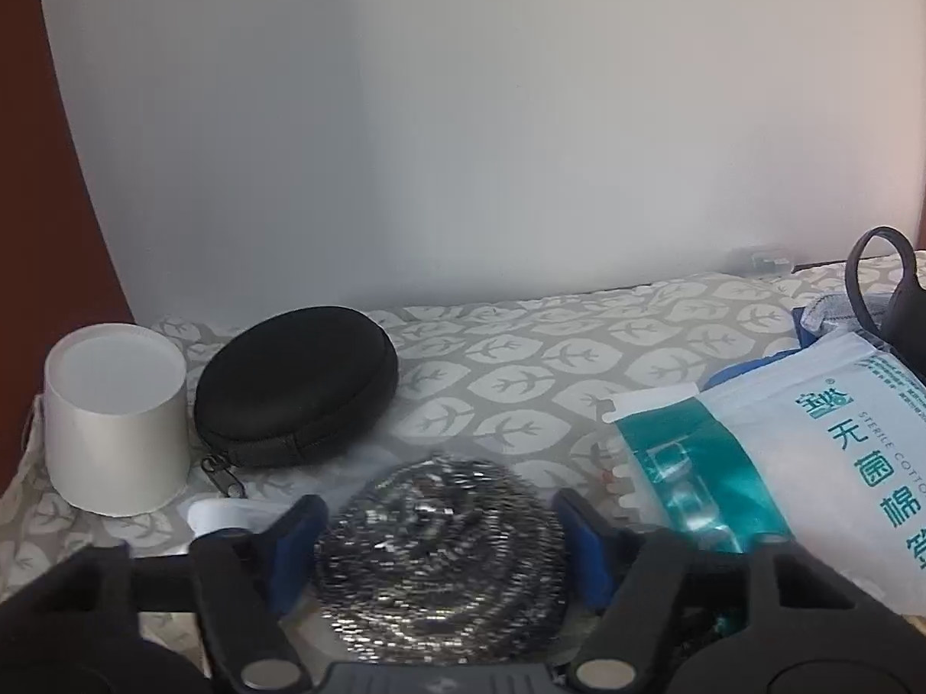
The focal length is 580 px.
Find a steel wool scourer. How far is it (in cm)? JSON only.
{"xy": [440, 591], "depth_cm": 10.6}
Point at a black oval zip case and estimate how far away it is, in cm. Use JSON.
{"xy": [299, 385], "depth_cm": 15.7}
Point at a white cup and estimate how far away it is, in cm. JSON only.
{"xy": [115, 430], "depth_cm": 13.4}
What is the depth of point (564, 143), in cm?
22.8
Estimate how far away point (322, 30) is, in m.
0.193
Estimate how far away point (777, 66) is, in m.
0.212
